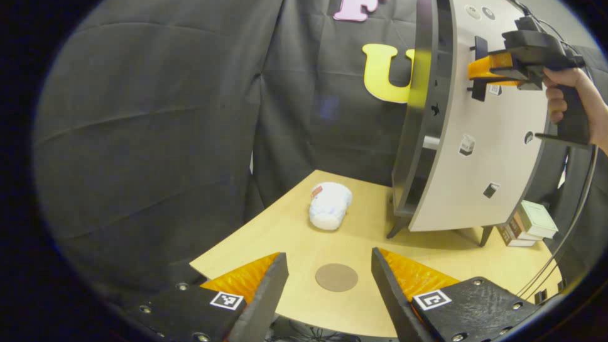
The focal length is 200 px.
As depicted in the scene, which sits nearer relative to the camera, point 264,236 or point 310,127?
point 264,236

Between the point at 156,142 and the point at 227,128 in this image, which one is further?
the point at 227,128

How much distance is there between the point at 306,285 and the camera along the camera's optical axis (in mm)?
396

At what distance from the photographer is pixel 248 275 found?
0.116 m

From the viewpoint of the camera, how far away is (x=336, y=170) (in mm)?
1022

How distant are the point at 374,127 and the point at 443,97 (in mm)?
366

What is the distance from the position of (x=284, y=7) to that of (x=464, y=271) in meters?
1.545

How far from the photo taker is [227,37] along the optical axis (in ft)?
2.180

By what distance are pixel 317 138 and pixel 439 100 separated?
606 millimetres

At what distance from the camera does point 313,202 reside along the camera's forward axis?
2.078 ft

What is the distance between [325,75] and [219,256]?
3.047 feet

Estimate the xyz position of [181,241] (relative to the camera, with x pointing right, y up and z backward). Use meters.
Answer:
(-0.623, -0.411, -0.812)

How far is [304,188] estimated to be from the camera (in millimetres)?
870

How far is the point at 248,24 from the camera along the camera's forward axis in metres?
0.706

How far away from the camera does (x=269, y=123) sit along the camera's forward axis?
1.011 metres

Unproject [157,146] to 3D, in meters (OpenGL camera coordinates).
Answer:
(-0.578, 0.090, -0.624)

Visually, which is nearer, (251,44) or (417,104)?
(417,104)

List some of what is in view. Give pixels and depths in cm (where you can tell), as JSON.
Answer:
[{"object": "white bottle", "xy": [330, 205], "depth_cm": 60.0}, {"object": "light wooden table", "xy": [299, 232], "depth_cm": 58.7}, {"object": "coaster", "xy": [337, 277], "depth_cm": 41.9}, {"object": "dark cabinet", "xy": [424, 112], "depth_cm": 37.9}, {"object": "cabinet door", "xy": [481, 131]}]
